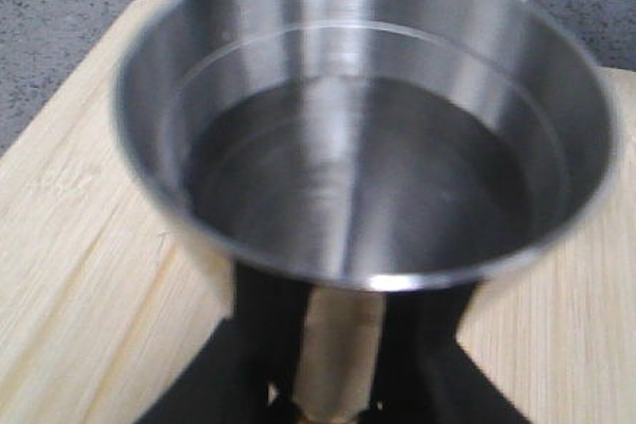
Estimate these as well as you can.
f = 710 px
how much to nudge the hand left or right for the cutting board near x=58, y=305 left 7.6 centimetres
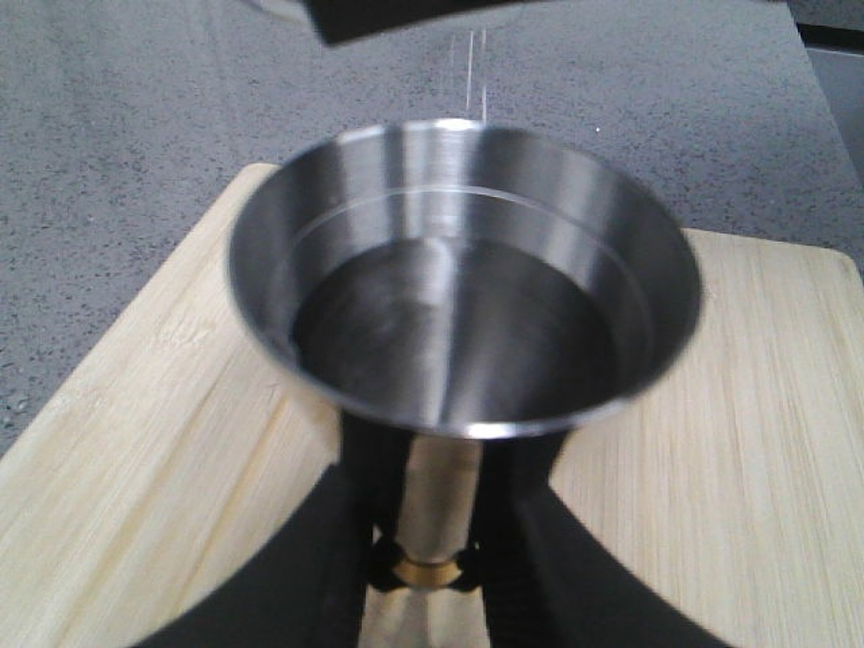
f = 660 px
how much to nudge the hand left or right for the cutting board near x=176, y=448 left 7.6 centimetres
